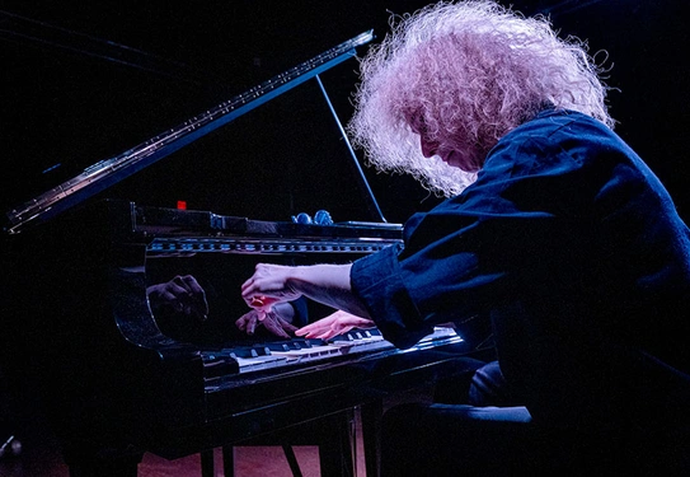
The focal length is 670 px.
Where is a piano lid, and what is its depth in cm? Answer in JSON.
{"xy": [173, 140], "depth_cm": 231.2}
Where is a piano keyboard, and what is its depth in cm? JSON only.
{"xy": [311, 350], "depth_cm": 198.5}
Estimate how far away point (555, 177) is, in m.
1.536
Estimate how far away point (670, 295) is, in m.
1.609
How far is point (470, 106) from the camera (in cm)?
187.2
